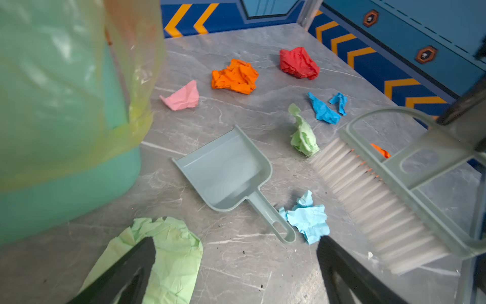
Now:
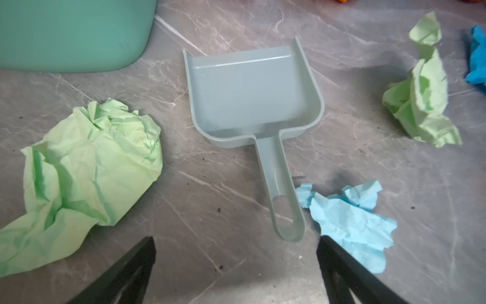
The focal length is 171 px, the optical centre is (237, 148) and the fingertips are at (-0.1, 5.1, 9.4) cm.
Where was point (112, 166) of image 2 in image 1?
[167, 267]
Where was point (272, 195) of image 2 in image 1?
[271, 224]
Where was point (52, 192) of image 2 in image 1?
out of view
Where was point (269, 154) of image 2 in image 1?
[258, 201]
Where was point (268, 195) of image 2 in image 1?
[270, 225]
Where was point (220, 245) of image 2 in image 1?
[255, 273]
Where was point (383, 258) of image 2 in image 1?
[326, 225]
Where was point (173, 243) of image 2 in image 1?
[228, 293]
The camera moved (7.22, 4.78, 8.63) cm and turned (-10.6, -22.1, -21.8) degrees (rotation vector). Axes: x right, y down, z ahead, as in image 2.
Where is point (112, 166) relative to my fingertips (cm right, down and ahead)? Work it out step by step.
Same point in image 1: (167, 267)
Lens distortion: small
With the camera's turn undone = (167, 267) rotated by (10.6, 22.1, 21.8) degrees = (212, 200)
Disparity in x = 212 - 112 = 100 px
Pixels from centre = 212 - 237 = -25 px
Depth = (focal length × move right - pixels from centre × move ahead) / disparity = (171 × 7.22 - (-25) × 8.63) / 100 = (1234.62 - (-215.75)) / 100 = 1450.37 / 100 = 14.5 cm
Right of the camera = (x - centre x) × depth / focal length = (112 - 237) × 14.5 / 171 = -10.6 cm
Down from the camera = (y - centre y) × depth / focal length = (166 - 148) × 14.5 / 171 = 1.5 cm
From the fingertips = (right, down, depth) - fingertips = (-10.6, 1.5, 14.5) - (-0.1, 5.1, 9.4) = (-10.5, -3.6, 5.1) cm
Between the fingers? no
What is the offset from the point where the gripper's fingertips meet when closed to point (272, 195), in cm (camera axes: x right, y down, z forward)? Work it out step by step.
Same point in image 1: (271, 224)
Lens distortion: small, but non-square pixels can throw off triangulation
Depth ≈ 12.7 cm
Right of the camera ≈ 2.7 cm
Down from the camera ≈ 3.3 cm
From the fingertips = (right, down, depth) - fingertips = (2.7, 3.3, 12.7) - (-0.1, 5.1, 9.4) = (2.8, -1.8, 3.3) cm
Between the fingers? no
